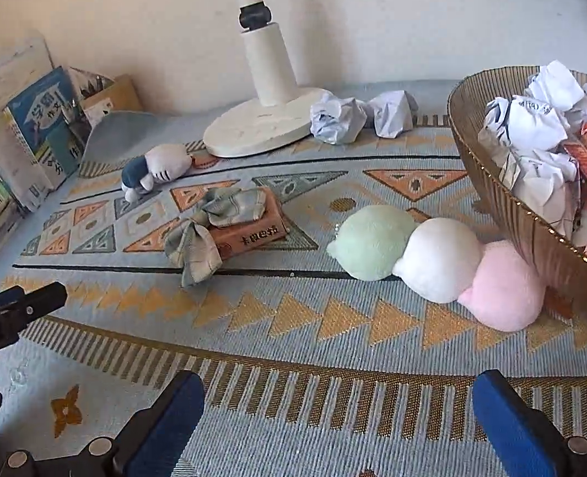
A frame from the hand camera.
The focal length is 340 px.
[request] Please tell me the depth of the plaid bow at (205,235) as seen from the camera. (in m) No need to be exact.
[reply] 0.21
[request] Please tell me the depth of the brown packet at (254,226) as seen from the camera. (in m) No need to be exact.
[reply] 0.22
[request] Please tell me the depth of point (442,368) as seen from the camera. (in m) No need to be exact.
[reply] 0.14
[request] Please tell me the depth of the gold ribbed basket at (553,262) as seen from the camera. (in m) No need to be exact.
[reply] 0.09
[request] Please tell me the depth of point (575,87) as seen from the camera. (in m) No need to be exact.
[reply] 0.15
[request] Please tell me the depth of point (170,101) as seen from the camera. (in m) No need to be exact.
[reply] 0.52
